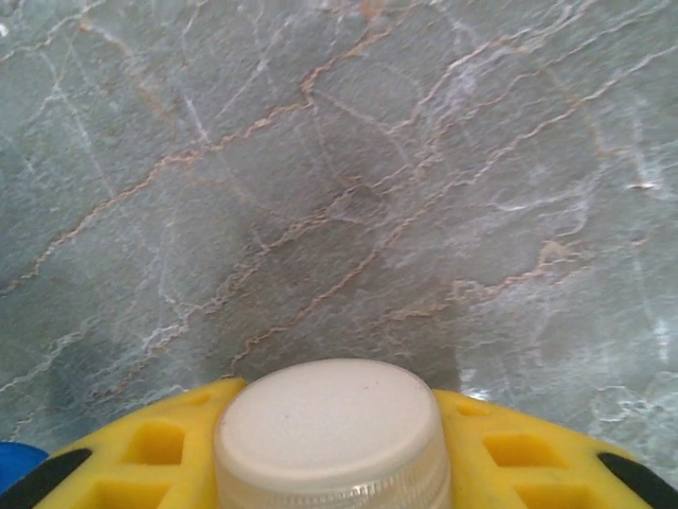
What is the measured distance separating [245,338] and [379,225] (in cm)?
4.2

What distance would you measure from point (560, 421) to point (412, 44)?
0.329 feet

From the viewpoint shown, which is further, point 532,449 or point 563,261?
point 563,261

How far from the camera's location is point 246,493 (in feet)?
0.202

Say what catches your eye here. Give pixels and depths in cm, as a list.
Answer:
- white-capped bottle (329,425): 6.9 cm

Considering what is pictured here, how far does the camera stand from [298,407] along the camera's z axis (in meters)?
0.073

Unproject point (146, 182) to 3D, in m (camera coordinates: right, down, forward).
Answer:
(-0.045, -0.015, 0.094)

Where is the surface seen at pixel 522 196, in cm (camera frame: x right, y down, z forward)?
(4.2, -1.3, 9.7)

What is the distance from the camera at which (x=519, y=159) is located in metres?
0.096

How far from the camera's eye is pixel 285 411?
72mm

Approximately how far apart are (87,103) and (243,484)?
8.4 cm

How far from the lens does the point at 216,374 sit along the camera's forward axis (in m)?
0.102

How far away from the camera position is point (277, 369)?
0.335ft

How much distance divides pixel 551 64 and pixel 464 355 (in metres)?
0.071

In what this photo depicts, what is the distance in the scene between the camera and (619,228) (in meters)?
0.099

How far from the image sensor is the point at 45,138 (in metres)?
0.092

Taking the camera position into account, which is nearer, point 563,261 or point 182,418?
point 182,418
